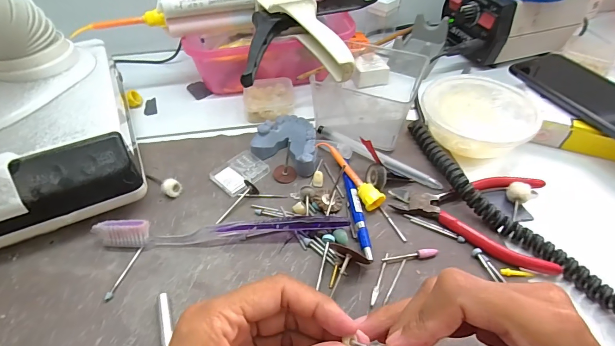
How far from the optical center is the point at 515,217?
11.32 inches

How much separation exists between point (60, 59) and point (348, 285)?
315mm

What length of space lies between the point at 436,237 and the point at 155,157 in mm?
268

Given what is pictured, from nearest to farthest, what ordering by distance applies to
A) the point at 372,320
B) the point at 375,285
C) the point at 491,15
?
the point at 372,320 < the point at 375,285 < the point at 491,15

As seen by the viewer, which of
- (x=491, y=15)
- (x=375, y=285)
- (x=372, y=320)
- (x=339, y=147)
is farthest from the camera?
(x=491, y=15)

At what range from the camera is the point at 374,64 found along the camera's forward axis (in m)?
0.408

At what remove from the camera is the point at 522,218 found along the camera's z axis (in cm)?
29.1

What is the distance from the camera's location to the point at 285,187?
312 mm

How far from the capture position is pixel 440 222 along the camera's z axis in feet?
0.920

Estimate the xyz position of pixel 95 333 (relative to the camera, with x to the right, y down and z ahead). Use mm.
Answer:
(-138, 105, 227)

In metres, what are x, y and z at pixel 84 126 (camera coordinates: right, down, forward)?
(-0.171, -0.036, 0.268)

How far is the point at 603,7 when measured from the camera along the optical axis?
548 millimetres

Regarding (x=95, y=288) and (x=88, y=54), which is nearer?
(x=95, y=288)

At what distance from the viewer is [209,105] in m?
0.405

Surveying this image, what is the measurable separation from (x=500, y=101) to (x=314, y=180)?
0.640ft

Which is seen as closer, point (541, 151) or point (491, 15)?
point (541, 151)

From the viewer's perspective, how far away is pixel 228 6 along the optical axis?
1.190ft

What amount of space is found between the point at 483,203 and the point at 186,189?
0.249 meters

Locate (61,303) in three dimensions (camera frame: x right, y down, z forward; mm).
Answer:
(-170, 90, 241)

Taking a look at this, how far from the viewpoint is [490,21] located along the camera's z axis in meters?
0.405

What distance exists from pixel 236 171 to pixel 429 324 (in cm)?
21.6

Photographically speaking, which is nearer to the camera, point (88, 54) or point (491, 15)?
point (88, 54)

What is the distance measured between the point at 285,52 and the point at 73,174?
25.4 cm
